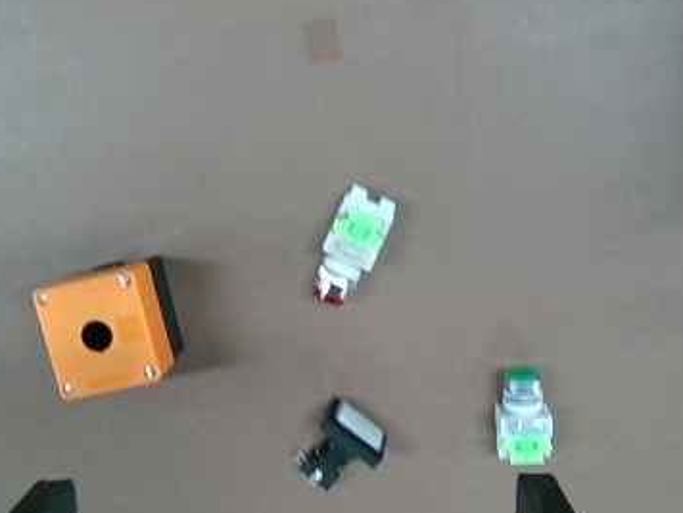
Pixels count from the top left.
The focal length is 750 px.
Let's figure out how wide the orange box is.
It's about 0.086 m across.
